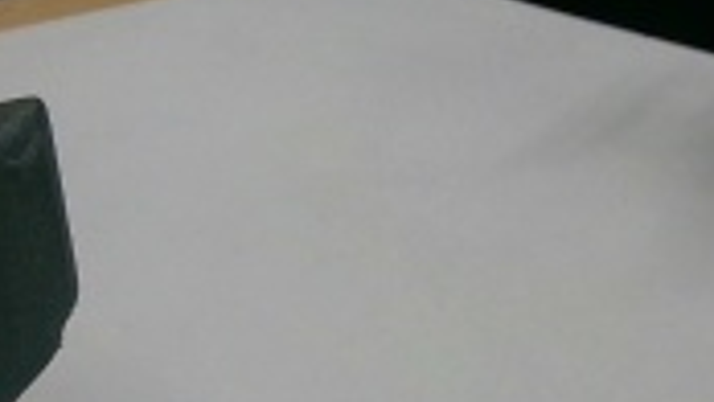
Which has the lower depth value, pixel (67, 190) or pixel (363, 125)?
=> Pixel (67, 190)
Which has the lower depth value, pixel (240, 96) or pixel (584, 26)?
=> Pixel (240, 96)
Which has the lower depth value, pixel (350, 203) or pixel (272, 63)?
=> Pixel (350, 203)
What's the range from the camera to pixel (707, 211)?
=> 38.8 cm
